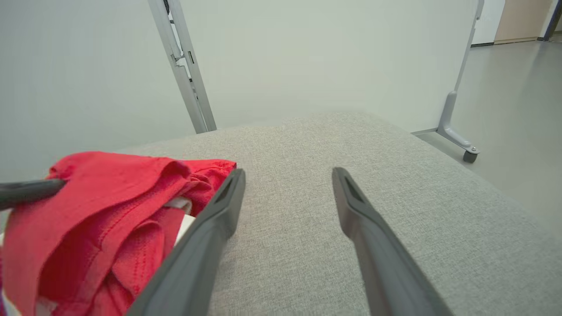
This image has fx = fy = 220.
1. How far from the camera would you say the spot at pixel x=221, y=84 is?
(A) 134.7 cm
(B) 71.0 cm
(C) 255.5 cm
B
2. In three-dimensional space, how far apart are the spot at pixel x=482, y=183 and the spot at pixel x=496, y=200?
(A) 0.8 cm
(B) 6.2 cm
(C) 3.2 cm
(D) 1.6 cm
C
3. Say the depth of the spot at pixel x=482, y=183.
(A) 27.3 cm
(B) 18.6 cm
A
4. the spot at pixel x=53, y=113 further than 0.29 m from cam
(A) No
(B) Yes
B
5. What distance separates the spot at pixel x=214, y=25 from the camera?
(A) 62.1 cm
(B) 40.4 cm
A
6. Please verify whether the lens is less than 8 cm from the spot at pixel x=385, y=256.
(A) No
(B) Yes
B
